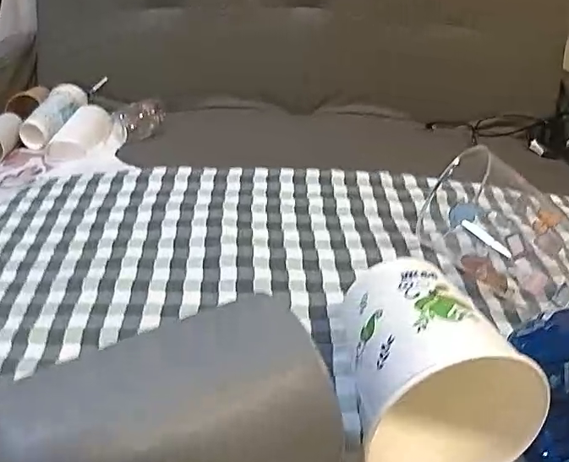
How far is the point at 297,249 from me, looking through this camera (cm)? Number only.

31.3

How far is the point at 153,163 from me, looking through this camera (cm)? Number only.

86.3

How far is the point at 104,252 from me, looking through this camera (cm)? Number only.

30.2

How far is the point at 274,209 from me, looking through this camera (cm)? Number only.

35.1

How far is the point at 560,247 from me, looking through this camera (cm)? Number only.

24.8

How far is the point at 314,205 from me, looking through this camera (cm)? Number only.

35.7

